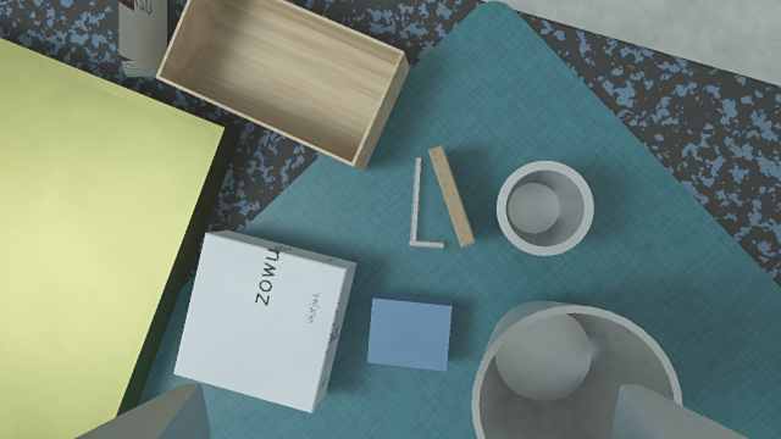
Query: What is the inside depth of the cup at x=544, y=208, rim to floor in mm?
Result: 40 millimetres
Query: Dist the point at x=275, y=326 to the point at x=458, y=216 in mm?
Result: 111 millimetres
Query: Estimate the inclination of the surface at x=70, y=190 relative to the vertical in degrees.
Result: 90 deg
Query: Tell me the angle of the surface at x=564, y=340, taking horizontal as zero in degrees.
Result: 0 deg
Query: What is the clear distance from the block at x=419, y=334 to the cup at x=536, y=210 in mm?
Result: 47 millimetres
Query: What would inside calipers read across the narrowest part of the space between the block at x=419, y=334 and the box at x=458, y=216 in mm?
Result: 32 millimetres
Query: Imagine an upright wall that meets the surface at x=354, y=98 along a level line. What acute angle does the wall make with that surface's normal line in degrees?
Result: 0 deg
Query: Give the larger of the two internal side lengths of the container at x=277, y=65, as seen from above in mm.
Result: 112 millimetres
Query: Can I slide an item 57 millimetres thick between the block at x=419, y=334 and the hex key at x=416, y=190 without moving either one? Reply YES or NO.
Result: NO
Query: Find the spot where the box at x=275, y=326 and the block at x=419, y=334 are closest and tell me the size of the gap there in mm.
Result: 15 millimetres
